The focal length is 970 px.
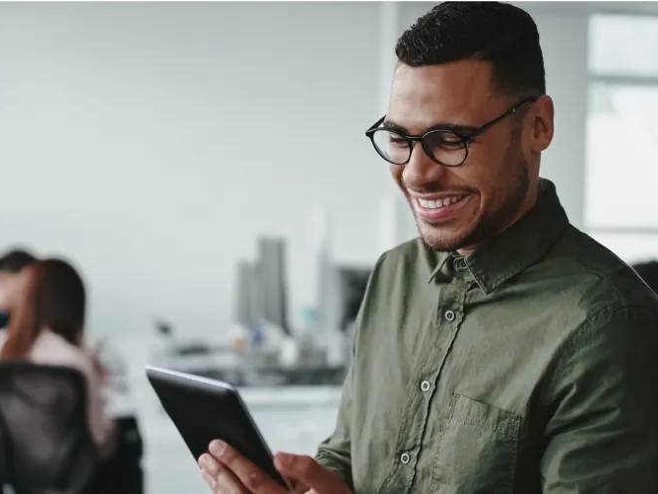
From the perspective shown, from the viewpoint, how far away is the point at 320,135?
7.66 meters

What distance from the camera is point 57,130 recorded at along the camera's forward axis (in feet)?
24.0

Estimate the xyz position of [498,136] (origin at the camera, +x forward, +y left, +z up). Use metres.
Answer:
(1.19, -0.21, 0.14)

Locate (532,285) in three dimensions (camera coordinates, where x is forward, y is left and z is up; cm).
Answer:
(123, -26, -5)

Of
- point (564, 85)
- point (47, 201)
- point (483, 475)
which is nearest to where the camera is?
point (483, 475)

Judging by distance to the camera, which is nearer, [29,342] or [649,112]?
[29,342]

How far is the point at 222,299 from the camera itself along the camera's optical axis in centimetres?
760

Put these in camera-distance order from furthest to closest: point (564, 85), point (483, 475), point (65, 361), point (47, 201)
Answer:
point (47, 201) → point (65, 361) → point (564, 85) → point (483, 475)

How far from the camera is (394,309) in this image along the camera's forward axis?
142cm

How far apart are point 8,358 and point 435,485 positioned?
265 centimetres

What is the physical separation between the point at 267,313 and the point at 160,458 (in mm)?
929

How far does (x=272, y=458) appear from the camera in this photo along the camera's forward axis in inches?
51.6

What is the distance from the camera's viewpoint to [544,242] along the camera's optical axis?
1.25 metres

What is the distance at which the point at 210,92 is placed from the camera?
7482mm

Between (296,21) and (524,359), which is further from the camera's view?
(296,21)

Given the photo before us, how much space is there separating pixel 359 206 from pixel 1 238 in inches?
109

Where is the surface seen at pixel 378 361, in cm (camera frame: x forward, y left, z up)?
(140, -7, -16)

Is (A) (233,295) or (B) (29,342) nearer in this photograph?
(B) (29,342)

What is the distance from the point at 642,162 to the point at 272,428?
176 inches

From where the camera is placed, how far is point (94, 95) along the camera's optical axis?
7.36m

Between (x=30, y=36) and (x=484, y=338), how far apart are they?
22.2ft

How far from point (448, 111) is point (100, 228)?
6454 mm

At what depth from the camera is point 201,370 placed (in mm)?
4213
